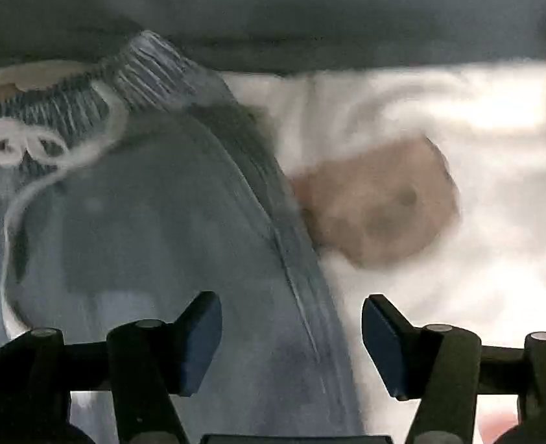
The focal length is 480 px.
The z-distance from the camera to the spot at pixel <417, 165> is 264 millimetres.
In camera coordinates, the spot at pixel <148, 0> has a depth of 276 millimetres.
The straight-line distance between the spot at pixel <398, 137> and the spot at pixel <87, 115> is 193 millimetres.
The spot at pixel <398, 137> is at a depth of 272 millimetres.
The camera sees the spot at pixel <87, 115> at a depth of 284 millimetres.
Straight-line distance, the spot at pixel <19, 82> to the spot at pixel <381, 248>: 312 millimetres.
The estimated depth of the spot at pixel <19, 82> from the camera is 346 millimetres.
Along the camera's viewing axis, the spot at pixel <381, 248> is 257 millimetres out.
